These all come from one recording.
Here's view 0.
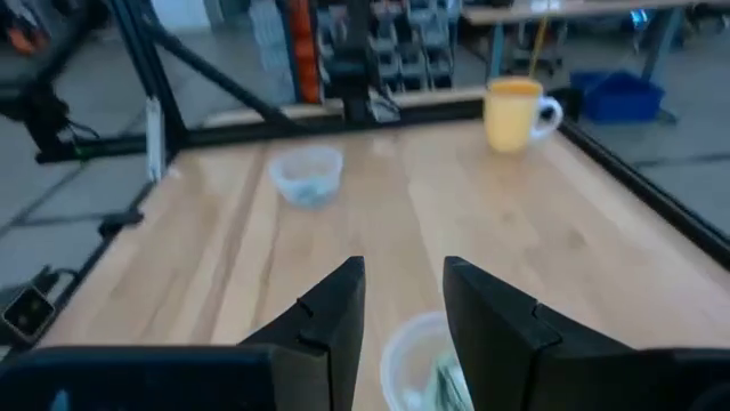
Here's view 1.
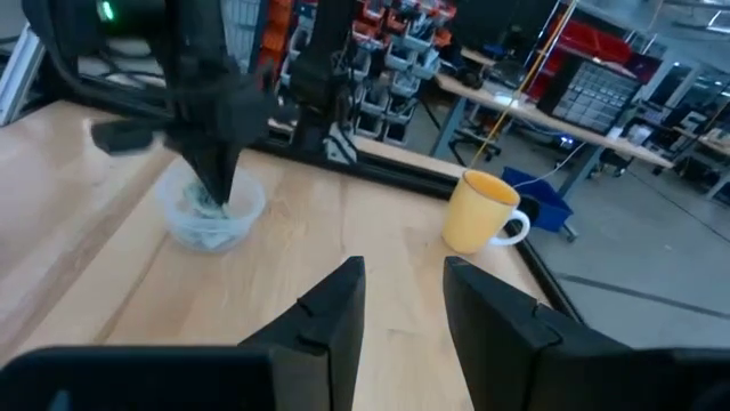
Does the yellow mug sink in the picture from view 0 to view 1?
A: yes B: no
A
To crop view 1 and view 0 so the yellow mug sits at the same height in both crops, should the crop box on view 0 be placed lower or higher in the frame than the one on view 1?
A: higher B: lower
A
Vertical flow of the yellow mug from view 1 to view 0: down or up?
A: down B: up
B
